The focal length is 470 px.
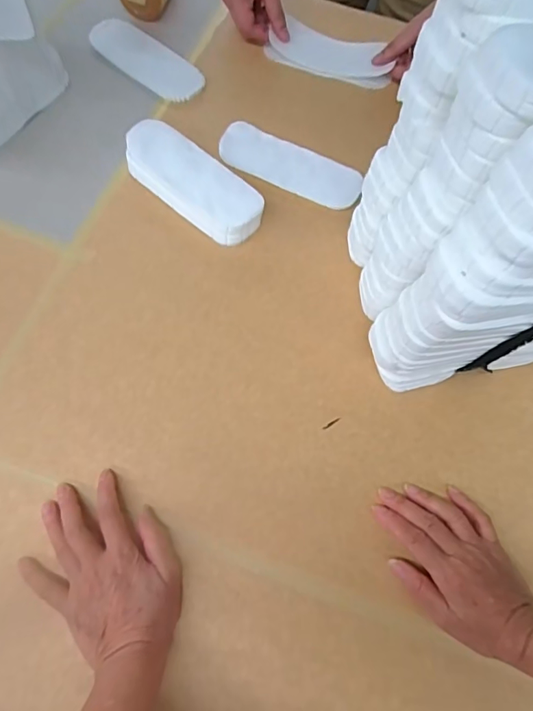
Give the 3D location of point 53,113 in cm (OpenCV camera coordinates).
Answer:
(-28.4, -32.4, 63.2)

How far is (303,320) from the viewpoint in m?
0.54

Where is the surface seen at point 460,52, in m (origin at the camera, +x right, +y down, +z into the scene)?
(0.132, -0.206, 0.321)

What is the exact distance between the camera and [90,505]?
441 millimetres

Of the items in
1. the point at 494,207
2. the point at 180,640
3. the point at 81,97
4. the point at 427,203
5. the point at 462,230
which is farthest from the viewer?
the point at 81,97

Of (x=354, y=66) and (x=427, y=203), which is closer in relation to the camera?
(x=427, y=203)

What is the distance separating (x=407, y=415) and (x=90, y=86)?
1.970 ft

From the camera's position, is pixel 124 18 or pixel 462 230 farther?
pixel 124 18

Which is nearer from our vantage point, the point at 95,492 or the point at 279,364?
the point at 95,492

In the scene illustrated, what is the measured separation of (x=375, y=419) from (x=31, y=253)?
43.3 cm

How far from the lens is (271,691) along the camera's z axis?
40.1 centimetres

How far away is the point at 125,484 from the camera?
459 mm

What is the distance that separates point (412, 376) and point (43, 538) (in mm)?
391

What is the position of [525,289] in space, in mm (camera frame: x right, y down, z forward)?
(182, -47, 333)

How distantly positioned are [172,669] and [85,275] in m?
0.41

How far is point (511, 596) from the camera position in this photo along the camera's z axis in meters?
0.41

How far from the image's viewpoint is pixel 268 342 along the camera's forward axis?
1.718 feet

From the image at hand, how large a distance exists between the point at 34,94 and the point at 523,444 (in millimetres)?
714

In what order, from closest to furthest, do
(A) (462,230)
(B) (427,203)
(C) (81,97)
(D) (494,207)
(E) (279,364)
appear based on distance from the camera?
(D) (494,207), (A) (462,230), (B) (427,203), (E) (279,364), (C) (81,97)

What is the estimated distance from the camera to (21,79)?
0.57m

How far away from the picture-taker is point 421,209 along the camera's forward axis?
15.11 inches

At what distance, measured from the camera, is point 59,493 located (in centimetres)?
44.7

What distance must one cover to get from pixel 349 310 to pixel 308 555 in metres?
0.26
